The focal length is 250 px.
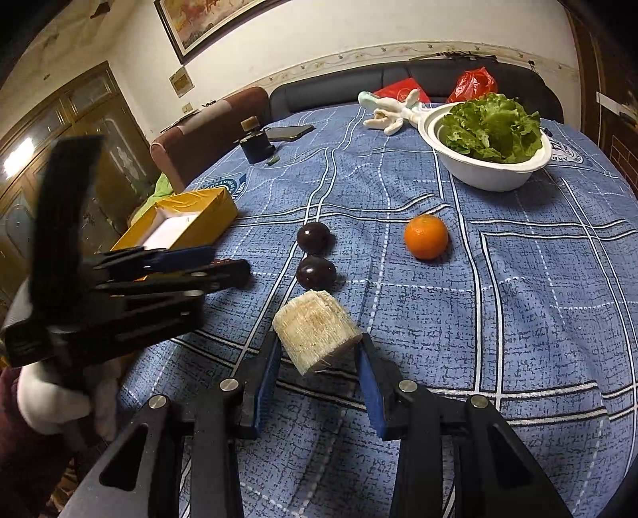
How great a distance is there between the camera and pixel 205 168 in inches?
50.76

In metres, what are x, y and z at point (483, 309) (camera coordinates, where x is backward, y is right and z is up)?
(-0.128, 0.108, -0.022)

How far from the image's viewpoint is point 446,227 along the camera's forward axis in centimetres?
15.6

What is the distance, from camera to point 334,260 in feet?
0.651

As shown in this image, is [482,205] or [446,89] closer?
[482,205]

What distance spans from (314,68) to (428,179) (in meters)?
1.667

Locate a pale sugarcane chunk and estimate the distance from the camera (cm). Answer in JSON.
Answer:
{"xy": [315, 331], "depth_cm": 10.2}

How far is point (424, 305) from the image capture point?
146 millimetres

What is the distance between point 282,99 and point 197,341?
1.665m

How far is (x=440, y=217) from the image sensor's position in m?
0.171

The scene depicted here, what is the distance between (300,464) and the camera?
103 mm

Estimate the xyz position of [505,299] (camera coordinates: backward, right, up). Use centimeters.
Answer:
(-12.1, 12.2, -1.5)

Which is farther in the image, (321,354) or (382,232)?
(382,232)

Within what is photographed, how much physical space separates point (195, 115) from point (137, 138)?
2125mm

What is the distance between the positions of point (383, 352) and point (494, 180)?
0.594ft

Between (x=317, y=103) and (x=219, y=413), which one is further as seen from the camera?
(x=317, y=103)

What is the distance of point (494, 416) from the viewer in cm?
5.3

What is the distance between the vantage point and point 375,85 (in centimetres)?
101.1
